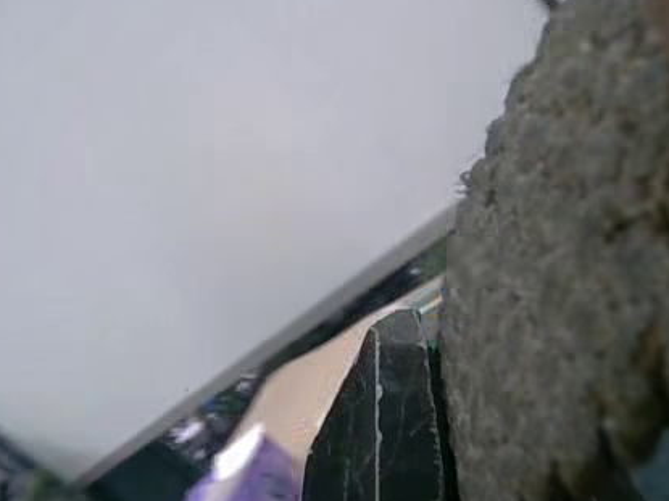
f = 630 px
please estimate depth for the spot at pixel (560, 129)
2.6 inches
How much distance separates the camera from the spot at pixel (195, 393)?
43.3 inches
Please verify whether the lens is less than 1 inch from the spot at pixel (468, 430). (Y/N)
N
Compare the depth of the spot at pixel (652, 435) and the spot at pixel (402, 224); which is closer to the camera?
the spot at pixel (652, 435)
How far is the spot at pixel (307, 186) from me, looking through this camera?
33.0 inches
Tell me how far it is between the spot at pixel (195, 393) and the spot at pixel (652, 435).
43.6 inches
